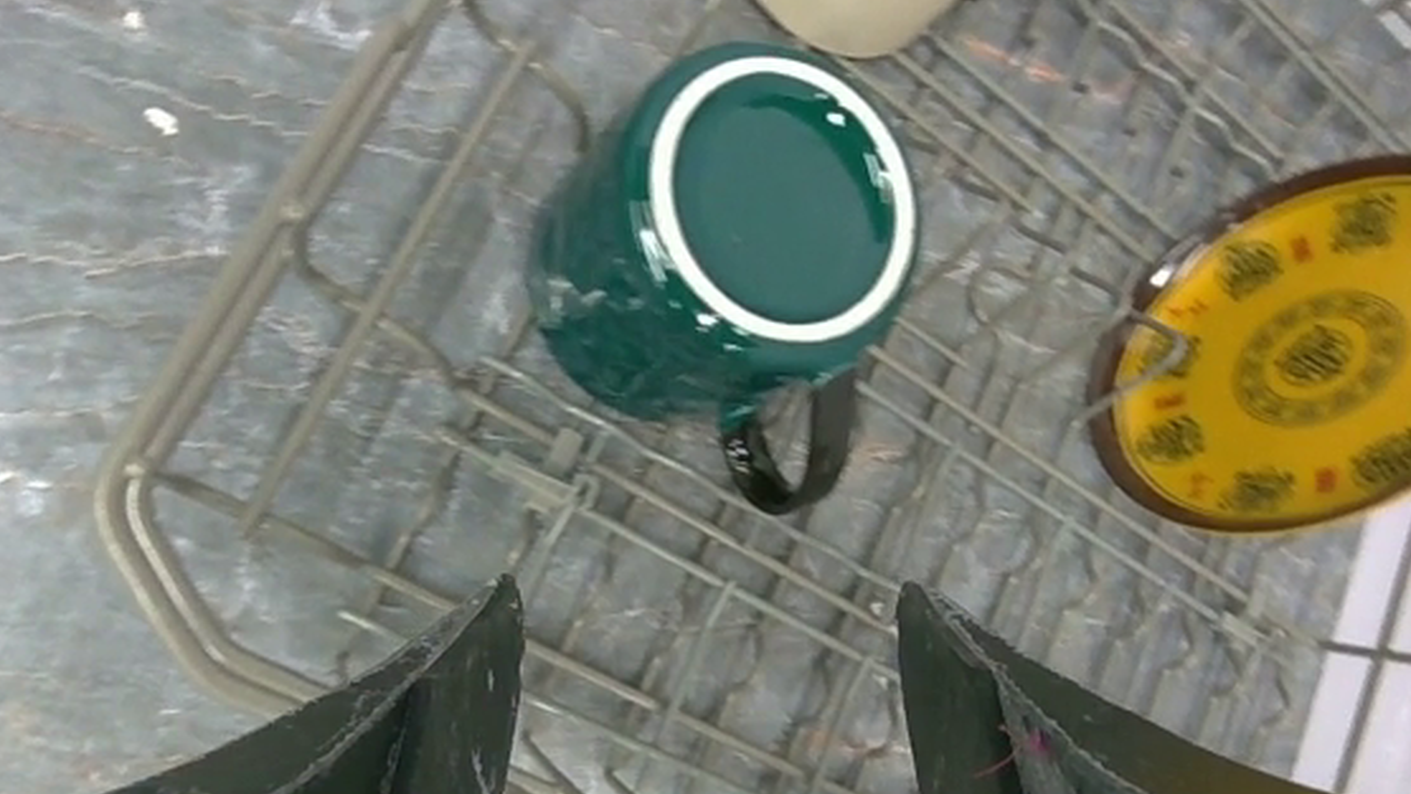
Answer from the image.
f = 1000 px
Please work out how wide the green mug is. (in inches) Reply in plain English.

From the image, the width of the green mug is estimated at 3 inches.

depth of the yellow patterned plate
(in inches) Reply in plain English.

Along the camera's viewing axis, the yellow patterned plate is 13 inches out.

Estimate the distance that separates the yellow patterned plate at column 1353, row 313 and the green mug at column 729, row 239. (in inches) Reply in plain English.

A straight line from the yellow patterned plate at column 1353, row 313 to the green mug at column 729, row 239 would be 10 inches long.

